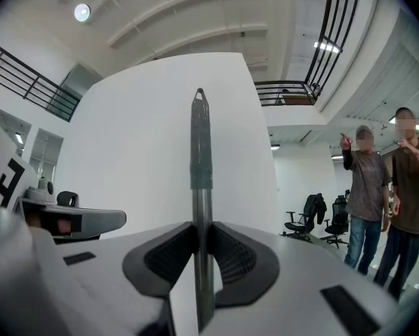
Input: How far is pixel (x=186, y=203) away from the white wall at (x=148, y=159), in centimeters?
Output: Roughly 27.7 cm.
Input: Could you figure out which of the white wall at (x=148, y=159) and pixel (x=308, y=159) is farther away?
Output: Pixel (x=308, y=159).
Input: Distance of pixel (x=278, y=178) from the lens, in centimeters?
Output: Roughly 280.5 cm.
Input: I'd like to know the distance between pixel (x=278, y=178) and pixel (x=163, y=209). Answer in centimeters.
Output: Roughly 314.8 cm.
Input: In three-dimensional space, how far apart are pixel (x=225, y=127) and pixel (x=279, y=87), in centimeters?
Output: Roughly 273.2 cm.
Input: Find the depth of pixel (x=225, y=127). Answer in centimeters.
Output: Roughly 40.8 cm.
